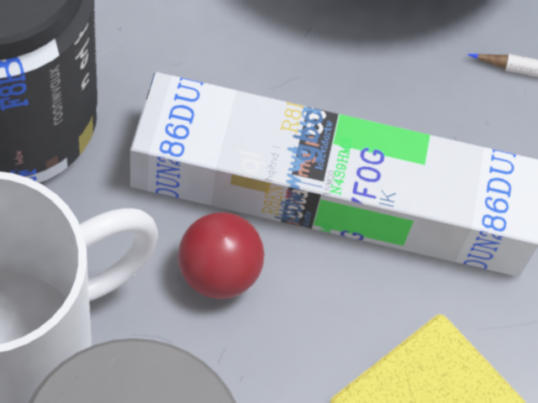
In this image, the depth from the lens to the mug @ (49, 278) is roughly 60.9cm.
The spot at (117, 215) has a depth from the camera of 54.9cm.
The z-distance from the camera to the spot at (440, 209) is 61.6cm.
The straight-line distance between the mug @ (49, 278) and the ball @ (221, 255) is 8.2cm.
